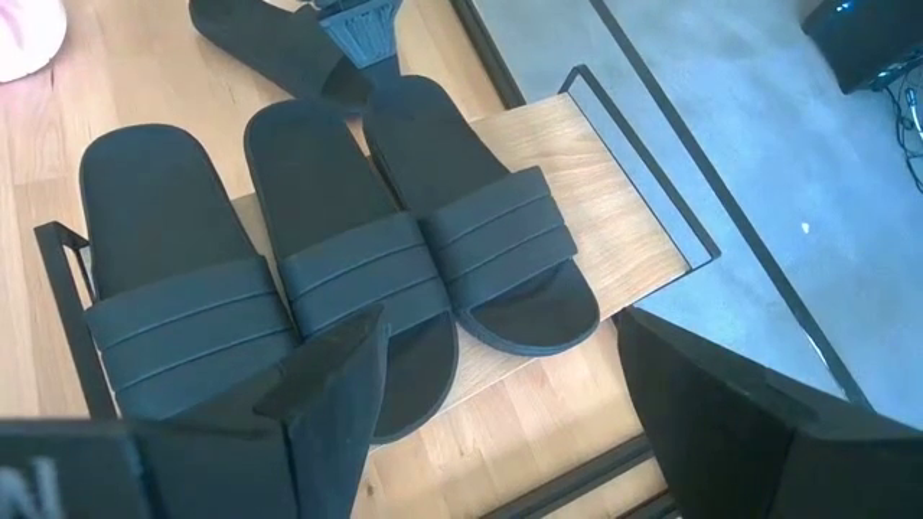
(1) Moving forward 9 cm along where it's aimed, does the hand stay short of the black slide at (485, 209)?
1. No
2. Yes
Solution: 2.
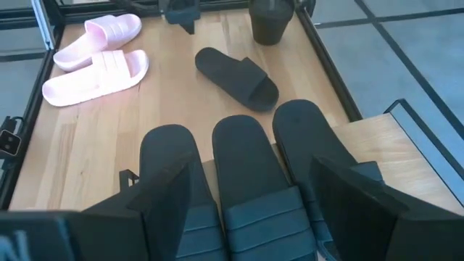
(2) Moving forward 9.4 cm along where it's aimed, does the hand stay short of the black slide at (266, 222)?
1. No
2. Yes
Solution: 1.
